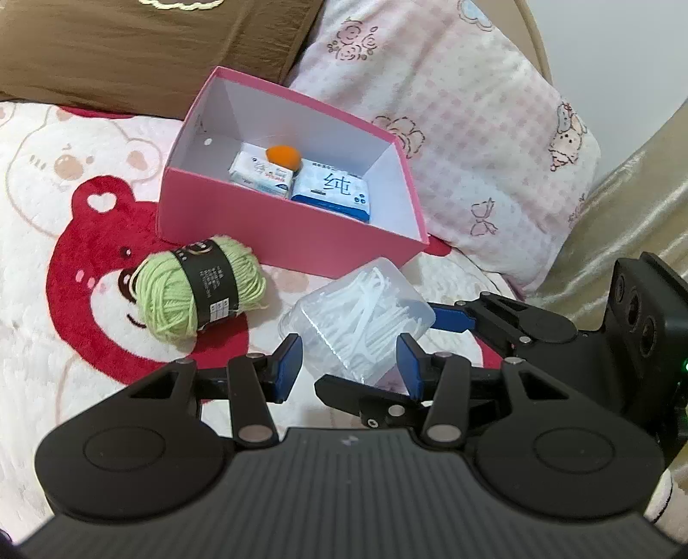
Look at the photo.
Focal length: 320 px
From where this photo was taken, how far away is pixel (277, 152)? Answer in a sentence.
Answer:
Its depth is about 425 mm.
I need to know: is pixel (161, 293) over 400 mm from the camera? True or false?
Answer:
false
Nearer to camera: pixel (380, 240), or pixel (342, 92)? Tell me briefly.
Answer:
Pixel (380, 240), by the look of it.
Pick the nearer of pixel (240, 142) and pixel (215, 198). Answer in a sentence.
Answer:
The nearer one is pixel (215, 198).
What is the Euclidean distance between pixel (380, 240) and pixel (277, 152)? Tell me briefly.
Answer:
~207 mm
